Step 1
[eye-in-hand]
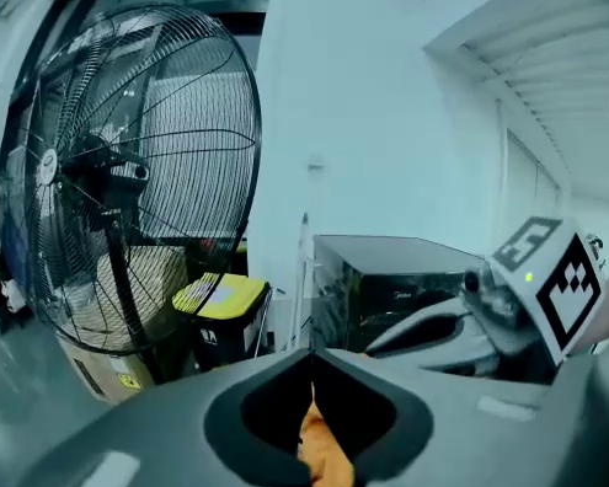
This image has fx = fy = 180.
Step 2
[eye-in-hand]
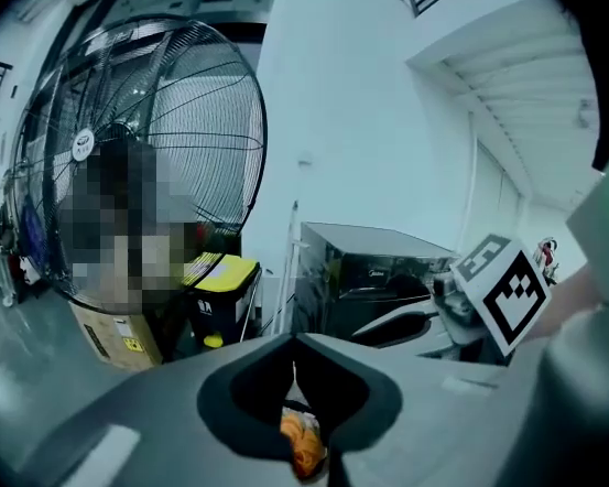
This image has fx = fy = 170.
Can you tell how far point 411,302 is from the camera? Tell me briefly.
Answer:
Around 48 centimetres.
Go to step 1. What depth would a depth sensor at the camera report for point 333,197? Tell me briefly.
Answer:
Point 333,197 sits about 105 centimetres away.
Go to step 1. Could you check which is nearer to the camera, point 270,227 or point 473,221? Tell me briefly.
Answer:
Point 270,227 is the nearer one.
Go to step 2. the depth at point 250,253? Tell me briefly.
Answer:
106 centimetres or so.
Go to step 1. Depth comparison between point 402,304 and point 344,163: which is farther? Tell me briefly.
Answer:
Looks like point 344,163.
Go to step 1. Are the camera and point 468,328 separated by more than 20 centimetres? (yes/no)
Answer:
no
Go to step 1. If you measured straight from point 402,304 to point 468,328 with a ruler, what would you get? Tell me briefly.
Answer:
30 centimetres
